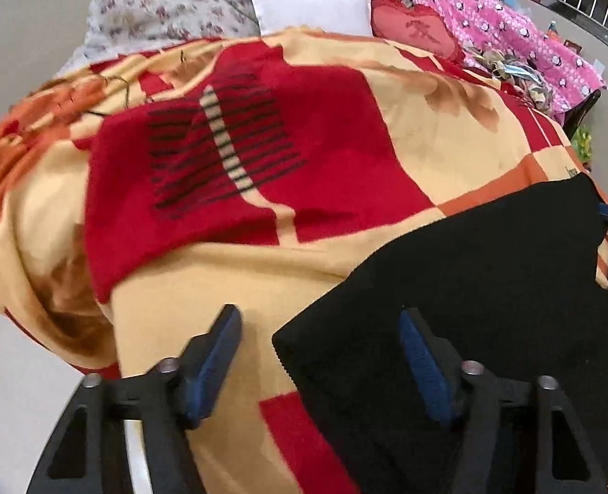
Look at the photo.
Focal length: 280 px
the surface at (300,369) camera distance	4 inches
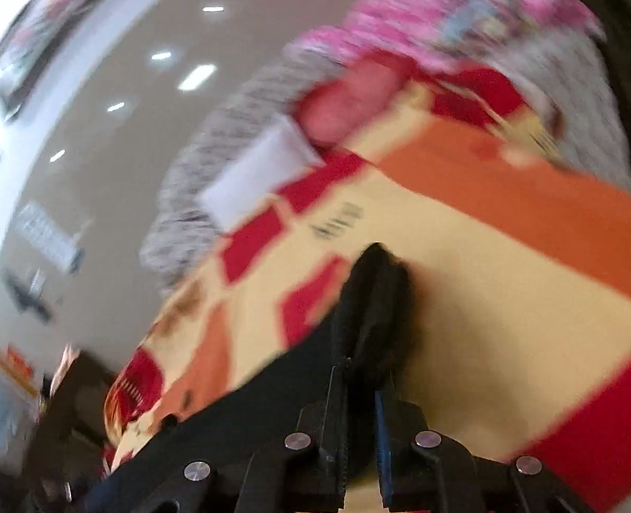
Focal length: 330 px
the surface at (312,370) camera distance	8 inches
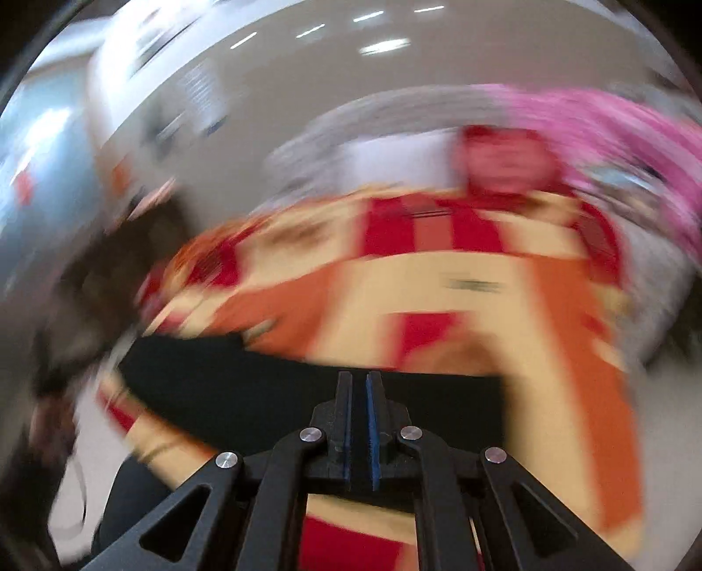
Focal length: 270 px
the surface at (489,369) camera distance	9 inches
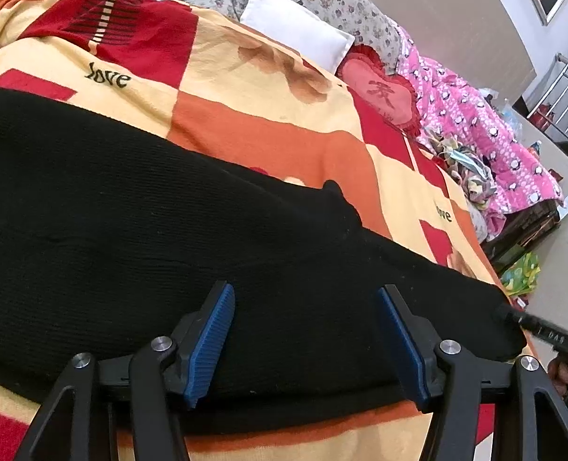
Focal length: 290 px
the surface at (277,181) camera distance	8 inches
